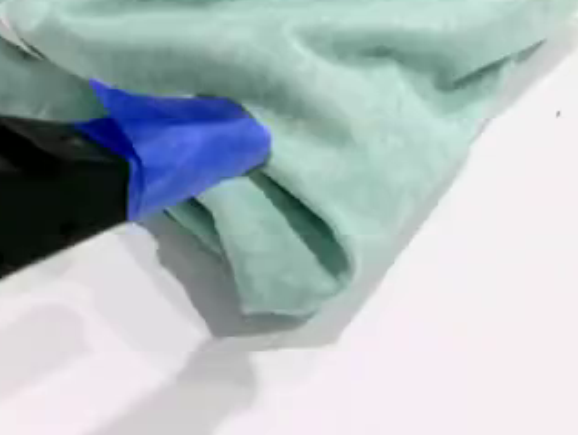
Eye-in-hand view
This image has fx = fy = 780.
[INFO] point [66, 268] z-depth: 6.8 in.
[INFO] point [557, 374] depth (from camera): 6.0 in.
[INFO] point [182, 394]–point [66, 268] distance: 1.7 in.
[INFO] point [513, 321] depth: 6.4 in.
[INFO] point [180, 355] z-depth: 6.2 in.
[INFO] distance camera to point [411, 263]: 6.8 in.
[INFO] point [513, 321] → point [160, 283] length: 2.9 in.
